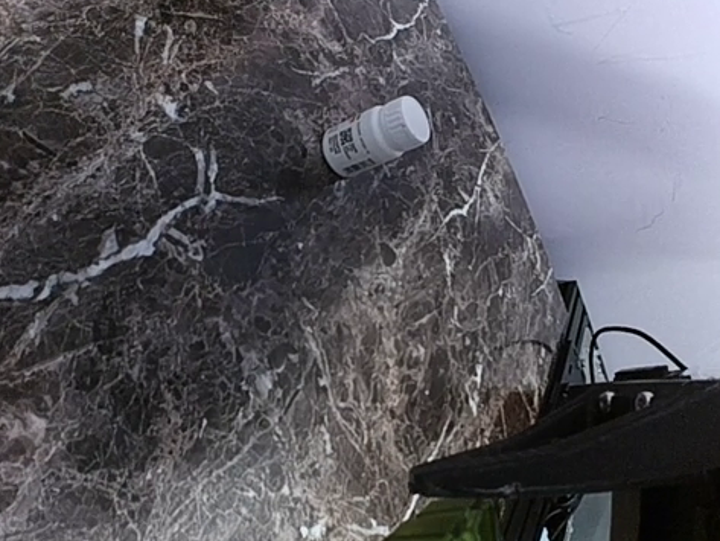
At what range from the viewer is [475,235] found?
1.474 feet

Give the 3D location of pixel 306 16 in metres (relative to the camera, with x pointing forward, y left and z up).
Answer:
(0.324, 0.037, 0.171)

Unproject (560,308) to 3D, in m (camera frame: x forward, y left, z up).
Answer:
(0.605, -0.245, -0.045)

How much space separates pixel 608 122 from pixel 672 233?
0.170 meters

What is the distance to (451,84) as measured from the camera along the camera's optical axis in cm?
48.5

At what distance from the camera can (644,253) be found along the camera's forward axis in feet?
2.042

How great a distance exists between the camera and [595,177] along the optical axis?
59.7 cm

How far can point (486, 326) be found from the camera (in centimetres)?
43.0

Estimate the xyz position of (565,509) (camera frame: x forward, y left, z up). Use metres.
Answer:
(0.498, -0.223, -0.259)

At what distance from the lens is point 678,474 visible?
99 mm

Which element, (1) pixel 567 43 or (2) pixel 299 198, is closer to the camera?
(2) pixel 299 198

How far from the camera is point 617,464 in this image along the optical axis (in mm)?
102

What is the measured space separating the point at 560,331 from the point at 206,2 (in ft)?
1.692

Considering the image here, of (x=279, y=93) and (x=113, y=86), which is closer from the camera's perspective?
(x=113, y=86)

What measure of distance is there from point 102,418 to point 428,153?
32.0cm

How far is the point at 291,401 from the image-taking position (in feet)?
0.817

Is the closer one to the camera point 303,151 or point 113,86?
point 113,86

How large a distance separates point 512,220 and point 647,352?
0.360m

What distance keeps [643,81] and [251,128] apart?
1.553 ft

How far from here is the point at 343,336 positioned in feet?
0.947

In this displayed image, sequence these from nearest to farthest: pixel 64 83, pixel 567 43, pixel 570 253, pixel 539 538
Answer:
1. pixel 64 83
2. pixel 539 538
3. pixel 567 43
4. pixel 570 253

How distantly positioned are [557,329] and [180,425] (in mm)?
487

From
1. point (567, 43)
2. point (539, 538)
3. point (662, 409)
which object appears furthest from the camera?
point (567, 43)
